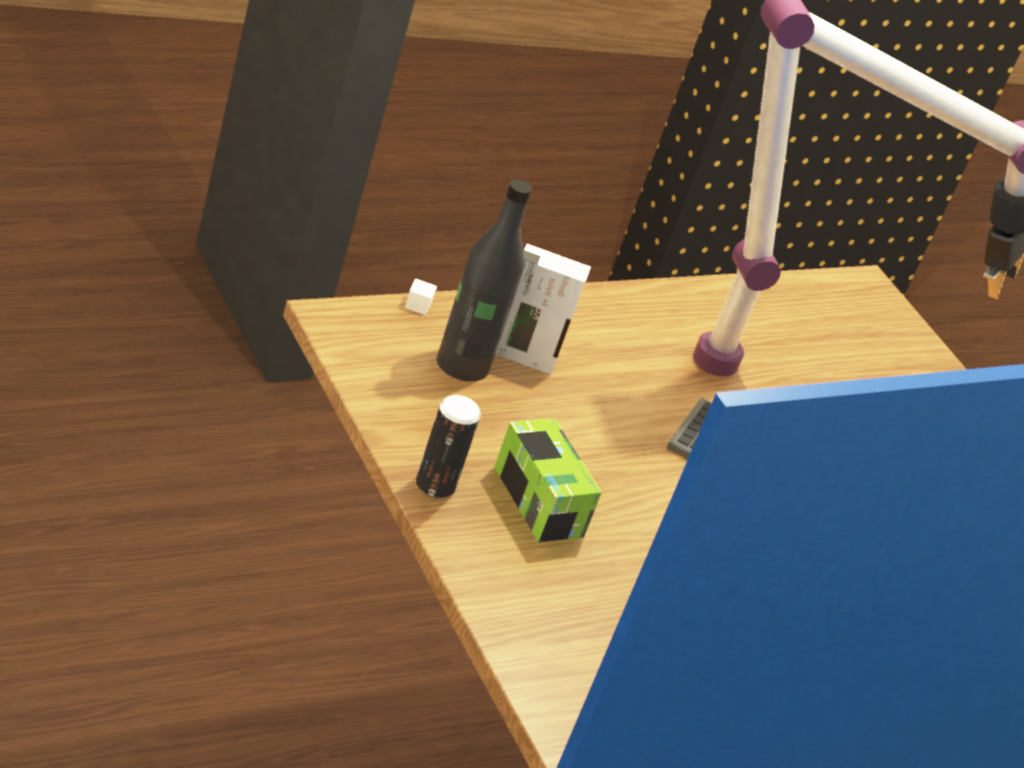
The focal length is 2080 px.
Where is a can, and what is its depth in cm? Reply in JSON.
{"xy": [448, 446], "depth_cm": 258.5}
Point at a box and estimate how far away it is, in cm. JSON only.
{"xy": [542, 309], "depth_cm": 285.3}
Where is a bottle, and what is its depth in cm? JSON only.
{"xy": [486, 292], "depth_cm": 275.6}
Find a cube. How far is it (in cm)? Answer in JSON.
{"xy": [420, 297], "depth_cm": 292.4}
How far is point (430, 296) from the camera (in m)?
2.92
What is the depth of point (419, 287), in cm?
293.3
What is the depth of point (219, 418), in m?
4.06
